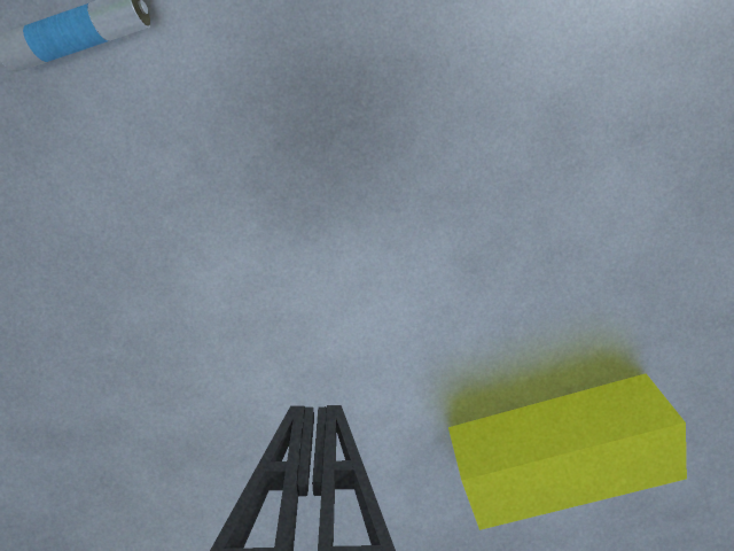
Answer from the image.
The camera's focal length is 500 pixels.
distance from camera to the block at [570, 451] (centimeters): 21.1
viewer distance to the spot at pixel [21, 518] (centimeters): 26.1
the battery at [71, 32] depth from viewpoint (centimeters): 14.4
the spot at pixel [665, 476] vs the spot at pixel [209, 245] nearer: spot at pixel [209, 245]
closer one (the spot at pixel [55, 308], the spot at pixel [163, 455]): spot at pixel [55, 308]
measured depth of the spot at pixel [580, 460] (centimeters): 21.4
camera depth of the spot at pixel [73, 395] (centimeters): 22.2
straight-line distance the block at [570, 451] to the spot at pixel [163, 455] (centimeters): 18.8
